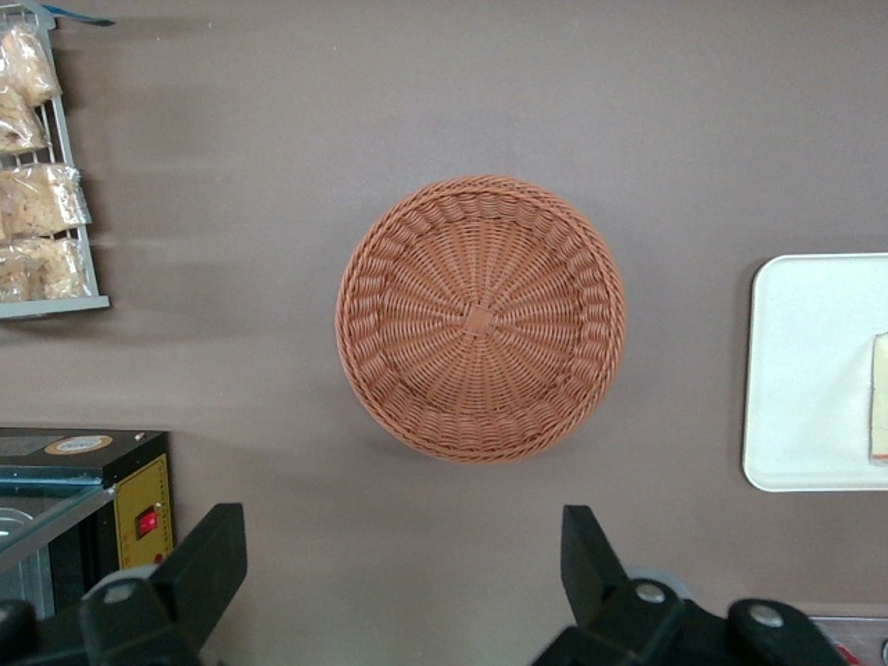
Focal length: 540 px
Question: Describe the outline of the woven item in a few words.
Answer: Round, like a shallow bowl

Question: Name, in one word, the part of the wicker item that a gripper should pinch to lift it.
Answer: Rim

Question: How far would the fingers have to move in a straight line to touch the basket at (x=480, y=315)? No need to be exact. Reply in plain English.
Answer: Close to 431 mm.

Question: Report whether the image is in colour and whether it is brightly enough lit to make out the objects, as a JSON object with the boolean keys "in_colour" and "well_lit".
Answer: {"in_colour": true, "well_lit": true}

